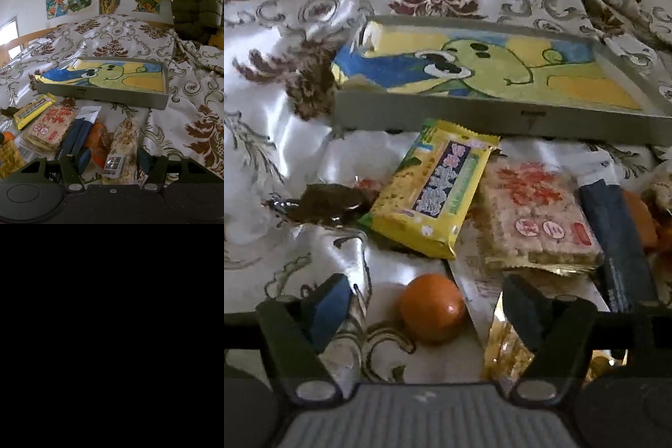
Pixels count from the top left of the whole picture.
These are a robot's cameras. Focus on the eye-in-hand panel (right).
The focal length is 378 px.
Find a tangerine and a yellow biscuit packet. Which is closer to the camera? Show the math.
Tangerine: at (433, 308), depth ≈ 17.3 cm
Yellow biscuit packet: at (435, 193), depth ≈ 23.2 cm
Comparison: 17.3 < 23.2
Closer: tangerine
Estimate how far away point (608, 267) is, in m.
0.226
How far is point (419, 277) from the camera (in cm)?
18.2
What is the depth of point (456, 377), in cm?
15.7
